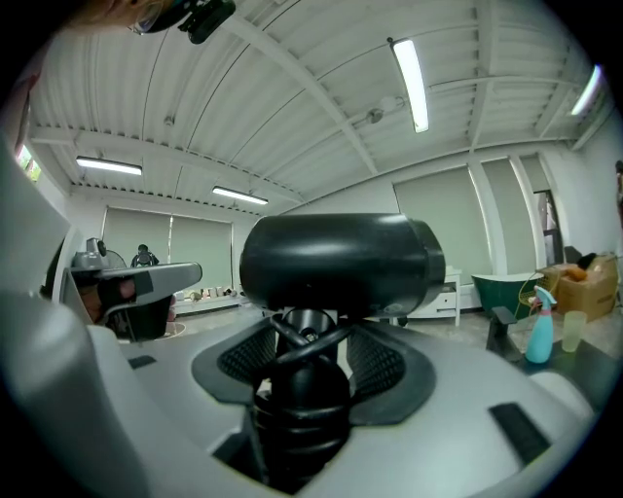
Distance of the point at (436, 158) from the lens? Answer: 6.2 feet
Is the point at (414, 170) more in the foreground than the point at (217, 210)? Return a boolean. Answer: true
The point at (209, 278) or the point at (393, 206), farther from camera? Answer: the point at (209, 278)
Estimate depth: the point at (198, 139). Answer: 4.5 feet
distance from camera to the point at (313, 113)? Answer: 4.4 feet
Please estimate how far the point at (209, 278) lies from the point at (198, 139). Answer: 10.6 feet
What is the direct line distance between the point at (414, 170) and the point at (393, 206)? Answer: 2.6 feet
Kindly provide the distance between the point at (436, 158) and the point at (313, 113). Answer: 7.4 feet
